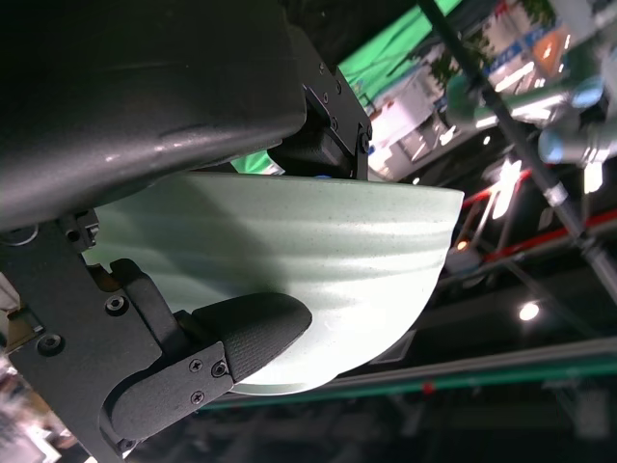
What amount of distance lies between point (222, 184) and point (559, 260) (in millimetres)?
4854

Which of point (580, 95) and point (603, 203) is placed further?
point (603, 203)

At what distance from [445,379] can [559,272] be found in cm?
158.8

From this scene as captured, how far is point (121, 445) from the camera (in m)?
0.07

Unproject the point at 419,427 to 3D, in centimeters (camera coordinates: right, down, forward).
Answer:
(94.5, 176.7, 338.6)

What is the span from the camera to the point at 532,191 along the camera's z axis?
523.2 centimetres

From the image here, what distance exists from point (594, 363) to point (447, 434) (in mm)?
1299

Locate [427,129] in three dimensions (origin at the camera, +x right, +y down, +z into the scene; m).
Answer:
(2.258, -2.073, 7.581)

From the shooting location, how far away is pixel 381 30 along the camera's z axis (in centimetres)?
66.8

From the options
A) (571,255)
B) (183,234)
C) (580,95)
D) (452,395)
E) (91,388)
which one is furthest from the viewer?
(571,255)

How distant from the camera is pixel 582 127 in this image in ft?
4.50

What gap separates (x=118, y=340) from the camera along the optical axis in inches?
2.62

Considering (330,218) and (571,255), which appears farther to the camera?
(571,255)

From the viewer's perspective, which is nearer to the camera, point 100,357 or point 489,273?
point 100,357

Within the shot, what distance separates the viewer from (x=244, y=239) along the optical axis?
99 mm

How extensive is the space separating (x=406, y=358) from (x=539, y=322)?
140.6cm

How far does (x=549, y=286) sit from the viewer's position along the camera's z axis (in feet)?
11.89

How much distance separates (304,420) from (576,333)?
2.91m

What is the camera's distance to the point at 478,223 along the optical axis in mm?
5428

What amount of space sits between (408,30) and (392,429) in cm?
366.1

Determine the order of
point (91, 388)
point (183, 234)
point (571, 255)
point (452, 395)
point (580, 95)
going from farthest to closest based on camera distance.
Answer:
point (571, 255) > point (452, 395) > point (580, 95) > point (183, 234) > point (91, 388)

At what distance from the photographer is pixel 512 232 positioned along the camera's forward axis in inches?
192.57

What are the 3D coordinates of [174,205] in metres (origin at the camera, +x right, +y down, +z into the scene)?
(-0.036, -0.007, 0.096)
